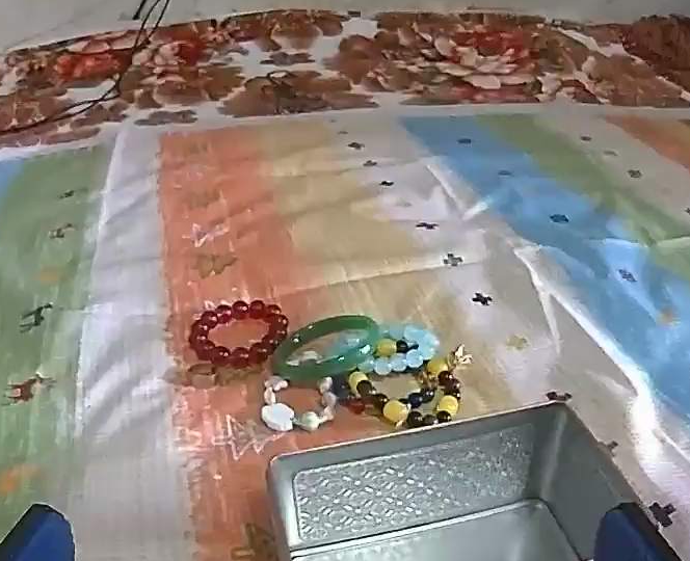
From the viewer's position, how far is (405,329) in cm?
44.0

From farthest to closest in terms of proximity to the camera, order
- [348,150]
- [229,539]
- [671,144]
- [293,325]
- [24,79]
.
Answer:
[24,79], [671,144], [348,150], [293,325], [229,539]

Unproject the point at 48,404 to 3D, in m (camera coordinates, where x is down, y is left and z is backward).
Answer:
(0.076, 0.189, -0.369)

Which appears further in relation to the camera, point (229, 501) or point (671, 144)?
point (671, 144)

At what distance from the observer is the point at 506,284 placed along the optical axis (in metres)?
0.491

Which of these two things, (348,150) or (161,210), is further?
(348,150)

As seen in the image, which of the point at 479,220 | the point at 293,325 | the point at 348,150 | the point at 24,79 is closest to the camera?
the point at 293,325

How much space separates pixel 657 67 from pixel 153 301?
1.069 m

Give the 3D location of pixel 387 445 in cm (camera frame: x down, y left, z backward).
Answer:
(6.9, -1.8, -26.4)

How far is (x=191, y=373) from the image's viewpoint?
40.4 centimetres

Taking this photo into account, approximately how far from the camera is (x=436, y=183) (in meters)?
0.663

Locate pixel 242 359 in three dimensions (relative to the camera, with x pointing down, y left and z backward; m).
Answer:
(0.052, 0.068, -0.416)

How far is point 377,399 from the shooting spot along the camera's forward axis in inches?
14.62

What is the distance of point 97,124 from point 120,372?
0.564 meters

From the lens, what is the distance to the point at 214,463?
0.335m

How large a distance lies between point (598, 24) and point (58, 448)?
1.272 meters

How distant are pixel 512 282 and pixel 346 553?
0.279m

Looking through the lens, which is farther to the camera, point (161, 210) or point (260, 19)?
point (260, 19)

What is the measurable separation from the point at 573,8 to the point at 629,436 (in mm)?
1149

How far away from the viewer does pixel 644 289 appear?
1.606ft

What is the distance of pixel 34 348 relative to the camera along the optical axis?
1.368 feet

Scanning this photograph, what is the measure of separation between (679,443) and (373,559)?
0.672 ft

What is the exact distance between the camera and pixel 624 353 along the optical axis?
0.422 meters
